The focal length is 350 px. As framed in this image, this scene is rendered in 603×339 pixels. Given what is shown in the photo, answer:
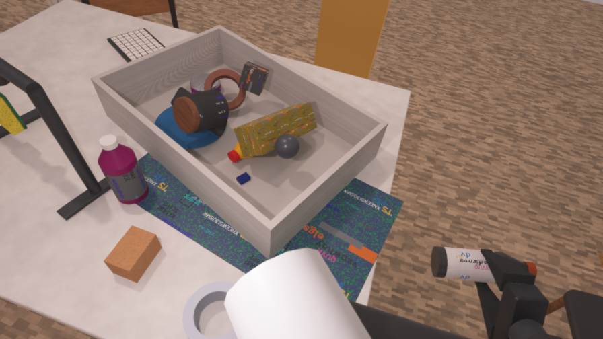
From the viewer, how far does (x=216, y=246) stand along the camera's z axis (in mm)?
710

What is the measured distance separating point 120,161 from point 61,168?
245 millimetres

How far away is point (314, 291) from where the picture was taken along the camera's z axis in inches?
10.41

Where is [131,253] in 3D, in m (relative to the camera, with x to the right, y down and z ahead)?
(-0.308, 0.152, 0.629)

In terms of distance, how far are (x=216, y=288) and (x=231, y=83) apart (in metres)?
0.652

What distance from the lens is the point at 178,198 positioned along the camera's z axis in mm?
775

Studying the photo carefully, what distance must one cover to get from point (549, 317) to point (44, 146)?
6.585 feet

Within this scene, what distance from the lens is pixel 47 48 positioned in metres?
1.092

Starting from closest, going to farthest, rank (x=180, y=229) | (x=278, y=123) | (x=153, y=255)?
(x=153, y=255)
(x=180, y=229)
(x=278, y=123)

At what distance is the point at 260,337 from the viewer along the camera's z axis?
0.828 ft

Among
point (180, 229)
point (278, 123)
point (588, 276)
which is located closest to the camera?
point (180, 229)

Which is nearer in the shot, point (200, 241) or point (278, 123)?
point (200, 241)

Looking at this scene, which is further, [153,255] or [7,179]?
[7,179]

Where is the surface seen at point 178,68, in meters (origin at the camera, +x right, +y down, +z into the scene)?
(-0.355, -0.290, 0.998)

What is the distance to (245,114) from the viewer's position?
972 mm

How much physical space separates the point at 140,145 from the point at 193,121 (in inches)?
7.99

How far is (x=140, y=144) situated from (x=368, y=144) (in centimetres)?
55.8

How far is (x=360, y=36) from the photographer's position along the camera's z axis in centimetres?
182.3

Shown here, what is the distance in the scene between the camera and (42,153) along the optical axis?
2.699 feet

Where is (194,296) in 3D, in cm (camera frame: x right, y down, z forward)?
(-18.4, 21.8, 59.5)

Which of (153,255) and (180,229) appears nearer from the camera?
(153,255)

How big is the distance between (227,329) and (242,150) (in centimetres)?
37.0

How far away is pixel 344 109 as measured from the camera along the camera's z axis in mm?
872
